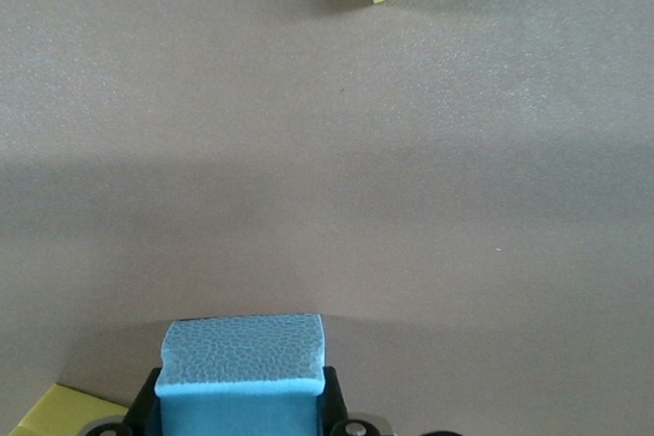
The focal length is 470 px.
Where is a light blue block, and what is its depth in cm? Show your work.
Location: (240, 383)
Endpoints: (162, 410), (316, 410)
Size in pixels = 316 - 162 = 154 px
Actual size ~ 4.5 cm
Depth = focal length * actual size / size in pixels = 470 * 4.5 / 154 = 13.7 cm
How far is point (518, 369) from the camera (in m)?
0.192
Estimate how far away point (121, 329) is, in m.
0.194
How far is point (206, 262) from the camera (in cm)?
18.7
